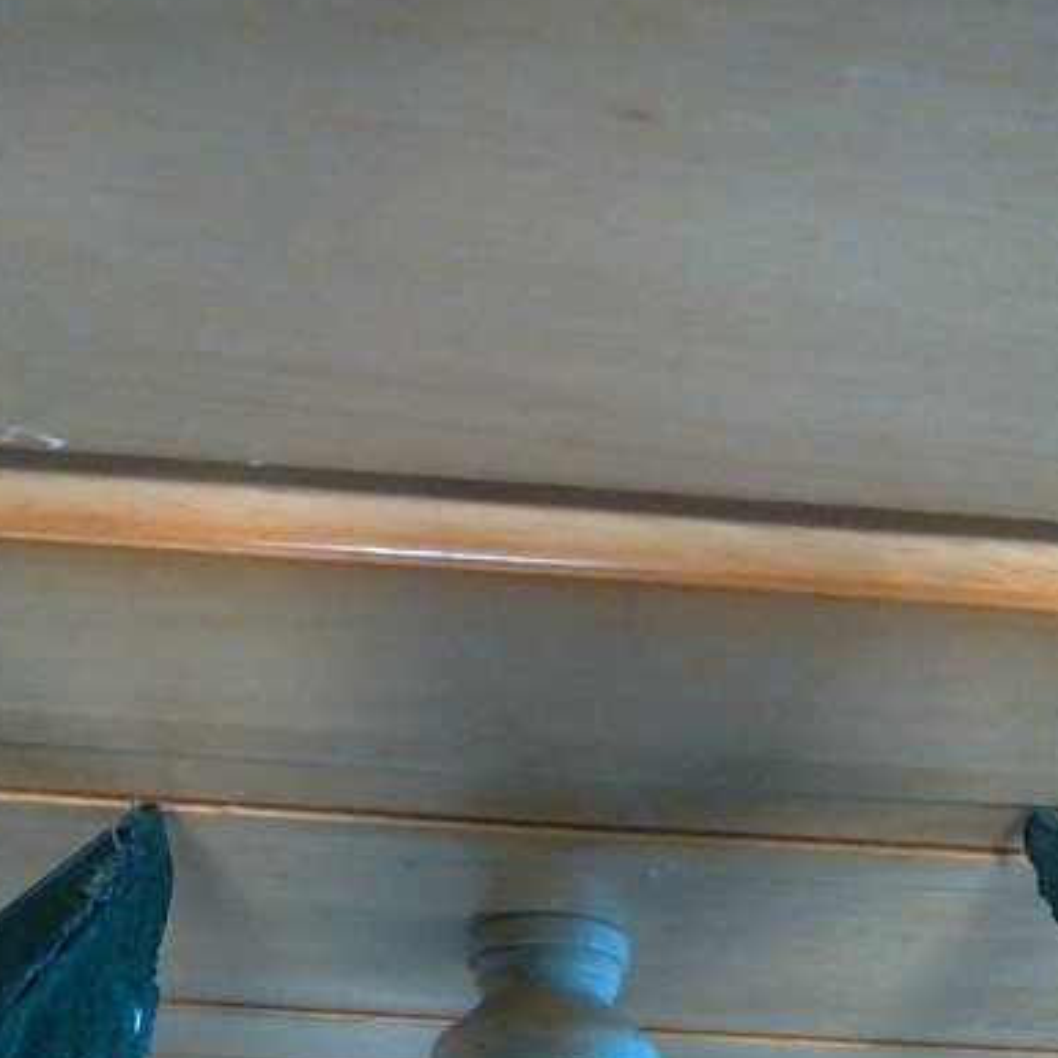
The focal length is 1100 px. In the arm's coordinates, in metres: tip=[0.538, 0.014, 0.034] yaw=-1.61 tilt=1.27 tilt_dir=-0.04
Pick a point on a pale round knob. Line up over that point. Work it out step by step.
Pale round knob: pixel (549, 1051)
Where the gripper would land: (594, 828)
Error right in the image ~ -0.003 m
Error up in the image ~ -0.012 m
Image right, in the arm's axes = (cos(yaw), sin(yaw)) = (cos(-1.61), sin(-1.61)) = (-0.039, -0.999)
Image up, in the arm's axes = (-sin(yaw), cos(yaw)) = (0.999, -0.039)
Move = error right * image right + error up * image up = -0.003 * (-0.039, -0.999) + (-0.012) * (0.999, -0.039) = (-0.012, 0.003) m
Goal = tip + move = (0.538, 0.014) + (-0.012, 0.003) = (0.526, 0.017) m
Distance to move = sqrt((-0.012)**2 + 0.003**2) = 0.012 m
Lined up to begin with (within 0.02 m)? 0.012 < 0.02, so yes
